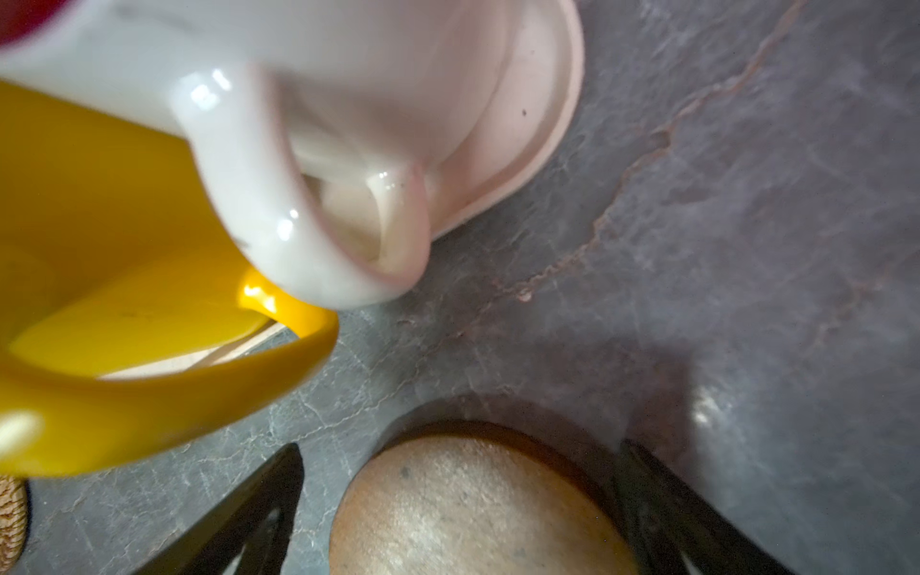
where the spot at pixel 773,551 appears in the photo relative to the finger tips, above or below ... below
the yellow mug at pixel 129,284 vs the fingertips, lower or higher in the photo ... higher
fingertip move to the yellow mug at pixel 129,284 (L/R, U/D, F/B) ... 7.0 centimetres to the left, then 5.5 centimetres up, then 0.1 centimetres forward
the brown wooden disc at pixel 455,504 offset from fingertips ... 0.1 centimetres to the right, then 1.8 centimetres down, then 0.0 centimetres back
